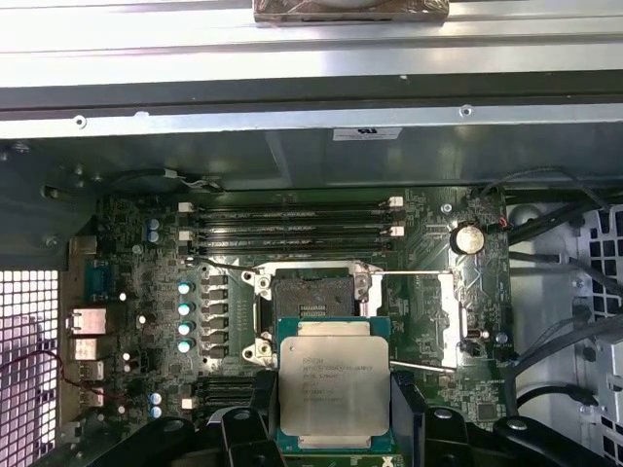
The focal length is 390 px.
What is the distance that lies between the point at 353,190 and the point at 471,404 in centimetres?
17.4

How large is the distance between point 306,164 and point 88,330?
18.0cm

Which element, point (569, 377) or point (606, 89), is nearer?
point (606, 89)

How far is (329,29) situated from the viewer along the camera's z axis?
31.9cm

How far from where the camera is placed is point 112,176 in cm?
23.3

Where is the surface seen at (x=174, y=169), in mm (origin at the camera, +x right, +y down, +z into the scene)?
(-84, -43, 241)

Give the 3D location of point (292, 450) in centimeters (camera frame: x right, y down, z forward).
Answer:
(-0.7, 8.4, 15.1)

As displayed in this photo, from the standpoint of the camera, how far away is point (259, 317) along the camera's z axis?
0.906 ft

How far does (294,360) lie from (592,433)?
268mm

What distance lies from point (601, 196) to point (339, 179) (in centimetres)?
18.9

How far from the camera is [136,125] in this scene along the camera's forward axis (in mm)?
138

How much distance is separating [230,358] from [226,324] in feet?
0.082

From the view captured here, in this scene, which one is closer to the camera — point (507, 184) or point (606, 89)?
point (606, 89)

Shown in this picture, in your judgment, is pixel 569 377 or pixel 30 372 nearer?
pixel 30 372

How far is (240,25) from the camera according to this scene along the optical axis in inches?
12.50

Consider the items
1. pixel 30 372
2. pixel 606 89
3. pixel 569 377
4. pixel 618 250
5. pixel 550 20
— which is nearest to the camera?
pixel 606 89

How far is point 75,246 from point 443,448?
25.7 cm

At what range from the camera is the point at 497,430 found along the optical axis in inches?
4.12

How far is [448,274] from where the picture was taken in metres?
0.279

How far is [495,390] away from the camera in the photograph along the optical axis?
27.3cm

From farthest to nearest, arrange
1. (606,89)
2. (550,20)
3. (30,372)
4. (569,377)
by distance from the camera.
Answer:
(550,20) > (569,377) > (30,372) > (606,89)

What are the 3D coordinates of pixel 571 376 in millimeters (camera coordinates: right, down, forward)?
(196, 103, 285)

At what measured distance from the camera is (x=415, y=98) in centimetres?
13.6
